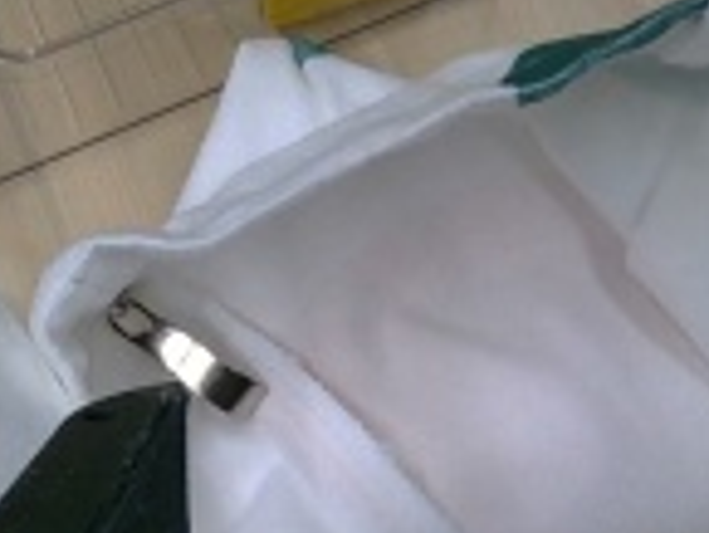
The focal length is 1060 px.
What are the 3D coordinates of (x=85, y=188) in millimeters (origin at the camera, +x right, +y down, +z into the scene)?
(-62, -17, 247)

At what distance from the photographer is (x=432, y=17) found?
0.848 ft

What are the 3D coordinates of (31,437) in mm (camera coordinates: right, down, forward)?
(-49, 26, 160)

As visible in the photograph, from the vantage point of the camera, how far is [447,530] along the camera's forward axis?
0.539 ft

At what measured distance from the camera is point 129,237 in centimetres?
16.5

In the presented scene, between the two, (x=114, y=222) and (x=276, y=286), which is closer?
(x=276, y=286)

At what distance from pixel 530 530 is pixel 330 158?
0.069 metres

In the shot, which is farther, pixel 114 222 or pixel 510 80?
pixel 114 222

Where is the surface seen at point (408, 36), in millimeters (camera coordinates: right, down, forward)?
(13, -53, 257)

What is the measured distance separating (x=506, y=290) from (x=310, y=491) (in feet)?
0.187

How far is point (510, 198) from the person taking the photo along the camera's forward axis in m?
0.218

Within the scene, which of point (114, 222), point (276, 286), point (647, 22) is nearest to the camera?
point (647, 22)

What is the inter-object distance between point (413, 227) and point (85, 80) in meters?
0.077

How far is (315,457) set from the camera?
18.8 cm

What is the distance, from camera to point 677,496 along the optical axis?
184mm

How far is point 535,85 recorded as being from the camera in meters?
0.164

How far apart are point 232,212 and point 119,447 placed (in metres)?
0.086

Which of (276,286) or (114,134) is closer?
(276,286)

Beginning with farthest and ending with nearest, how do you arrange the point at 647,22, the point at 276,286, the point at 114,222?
the point at 114,222 > the point at 276,286 > the point at 647,22

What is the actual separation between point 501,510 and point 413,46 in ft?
0.405

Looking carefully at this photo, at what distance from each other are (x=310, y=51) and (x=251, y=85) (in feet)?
0.053

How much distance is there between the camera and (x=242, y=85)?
22.1 centimetres

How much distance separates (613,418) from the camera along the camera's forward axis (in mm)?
190
